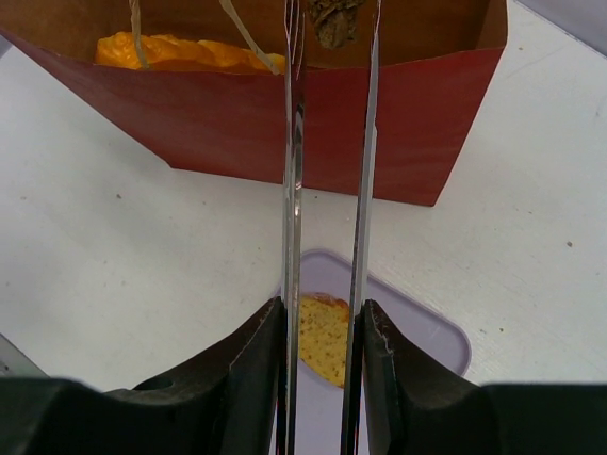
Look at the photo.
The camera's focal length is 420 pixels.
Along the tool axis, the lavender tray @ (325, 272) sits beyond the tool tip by 20.8 cm.
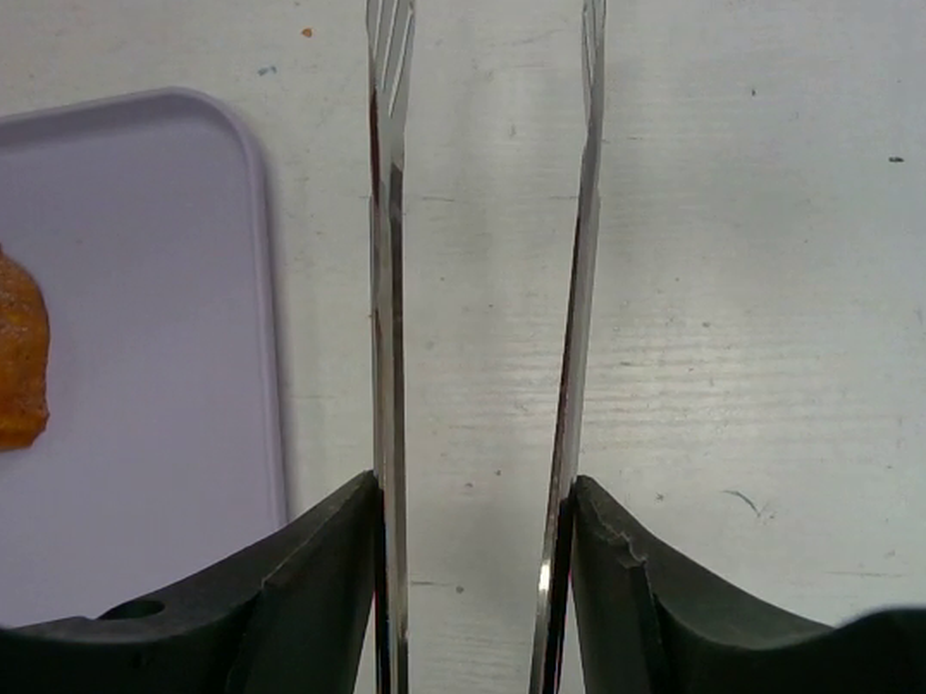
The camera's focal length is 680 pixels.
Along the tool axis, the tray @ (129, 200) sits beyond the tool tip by 13.7 cm.
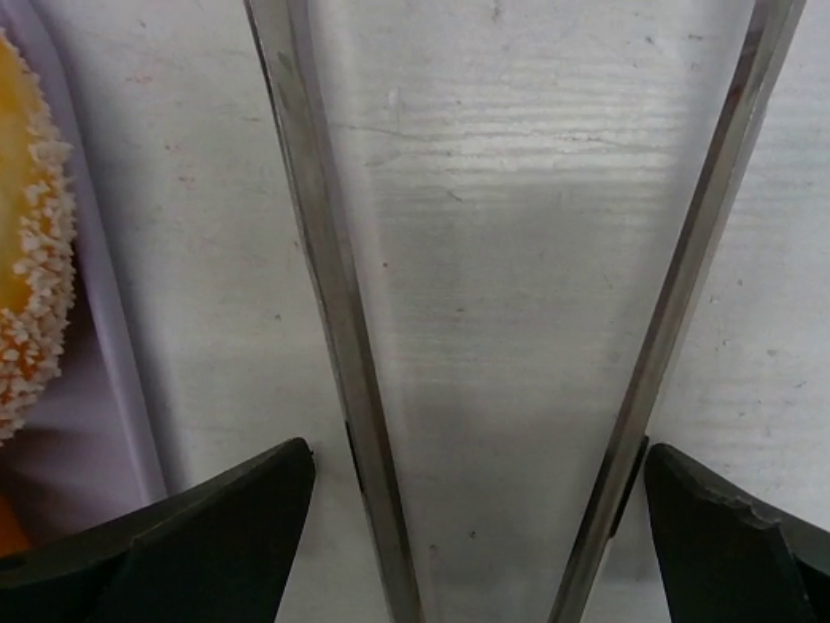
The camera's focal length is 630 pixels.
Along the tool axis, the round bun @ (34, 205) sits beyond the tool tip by 1.2 cm.
